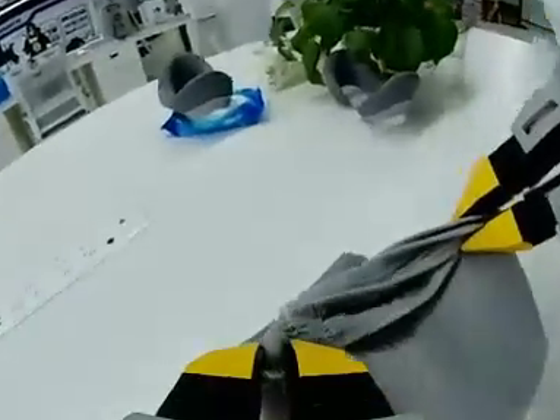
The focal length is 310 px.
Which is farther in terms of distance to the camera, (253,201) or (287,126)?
(287,126)

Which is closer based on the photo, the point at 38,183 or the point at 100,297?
the point at 100,297

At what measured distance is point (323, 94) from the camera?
1.830 ft

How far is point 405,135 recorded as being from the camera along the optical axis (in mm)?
417

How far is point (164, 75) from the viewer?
0.514m

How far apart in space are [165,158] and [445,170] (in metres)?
0.401

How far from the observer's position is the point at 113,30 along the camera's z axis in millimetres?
2400

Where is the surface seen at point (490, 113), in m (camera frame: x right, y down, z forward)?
(0.383, -0.174, 0.450)

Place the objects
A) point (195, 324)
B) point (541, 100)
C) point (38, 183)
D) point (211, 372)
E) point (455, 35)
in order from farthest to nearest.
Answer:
1. point (38, 183)
2. point (455, 35)
3. point (195, 324)
4. point (541, 100)
5. point (211, 372)

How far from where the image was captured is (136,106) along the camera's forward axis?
67.6 centimetres

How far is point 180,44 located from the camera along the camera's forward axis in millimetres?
3442

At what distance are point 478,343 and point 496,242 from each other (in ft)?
0.187

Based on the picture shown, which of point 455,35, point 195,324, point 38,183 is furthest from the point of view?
point 38,183

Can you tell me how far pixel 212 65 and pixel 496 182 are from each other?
2.847ft

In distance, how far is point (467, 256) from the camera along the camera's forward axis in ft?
0.533

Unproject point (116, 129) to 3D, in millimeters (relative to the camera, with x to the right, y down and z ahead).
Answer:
(-356, -172, 590)

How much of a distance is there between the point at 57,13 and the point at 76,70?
3917 millimetres

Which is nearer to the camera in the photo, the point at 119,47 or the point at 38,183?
the point at 38,183

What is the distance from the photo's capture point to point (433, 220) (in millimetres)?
293

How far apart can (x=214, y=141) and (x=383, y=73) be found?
1.021 feet

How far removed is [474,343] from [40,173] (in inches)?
29.24

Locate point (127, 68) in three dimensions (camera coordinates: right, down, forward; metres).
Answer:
(-1.229, -1.128, 2.091)

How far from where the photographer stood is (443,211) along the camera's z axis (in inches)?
11.81
